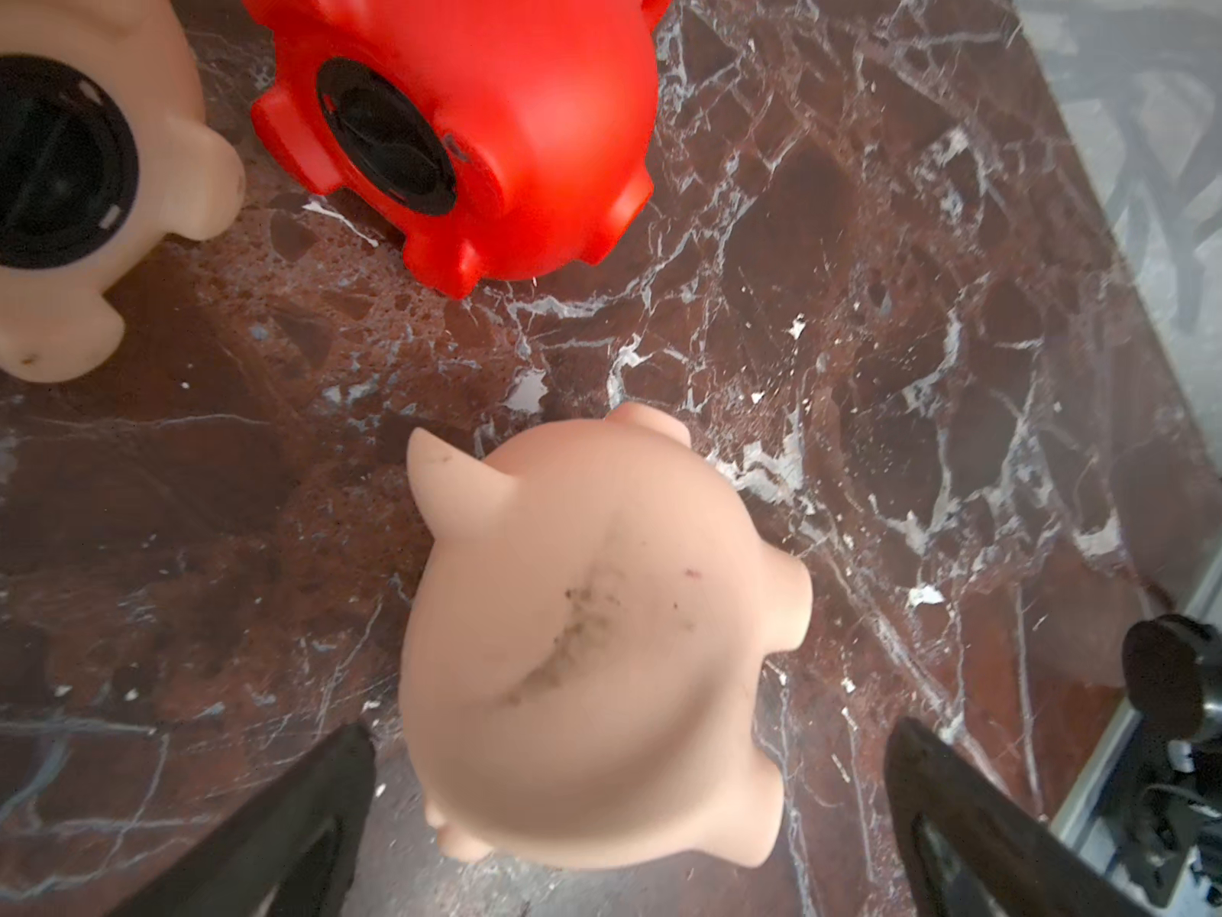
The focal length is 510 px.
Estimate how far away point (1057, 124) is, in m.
0.456
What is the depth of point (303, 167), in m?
0.165
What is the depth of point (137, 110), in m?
0.126
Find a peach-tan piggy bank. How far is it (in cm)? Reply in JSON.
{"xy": [606, 597], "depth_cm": 11.7}
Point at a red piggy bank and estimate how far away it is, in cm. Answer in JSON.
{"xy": [473, 112], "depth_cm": 12.6}
